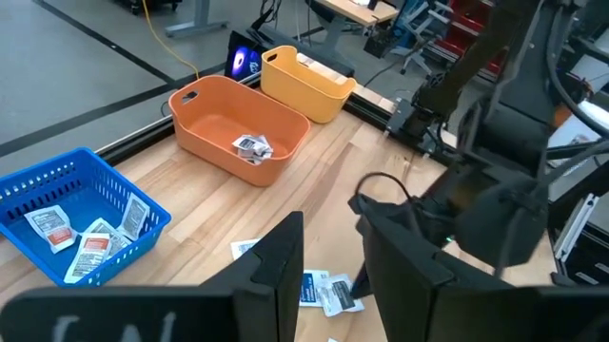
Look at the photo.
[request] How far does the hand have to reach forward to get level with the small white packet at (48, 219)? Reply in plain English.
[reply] Something like 21 centimetres.
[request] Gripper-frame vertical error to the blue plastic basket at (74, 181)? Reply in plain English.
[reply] You'd move 8 centimetres down.
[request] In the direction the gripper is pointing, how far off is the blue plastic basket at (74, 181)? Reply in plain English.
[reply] The blue plastic basket at (74, 181): 25 centimetres.
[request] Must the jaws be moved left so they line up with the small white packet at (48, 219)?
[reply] Yep
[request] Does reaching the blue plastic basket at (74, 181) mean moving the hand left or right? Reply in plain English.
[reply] It's left for the blue plastic basket at (74, 181).
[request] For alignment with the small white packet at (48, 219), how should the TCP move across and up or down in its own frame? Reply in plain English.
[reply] The gripper should go 30 centimetres left and 11 centimetres down.
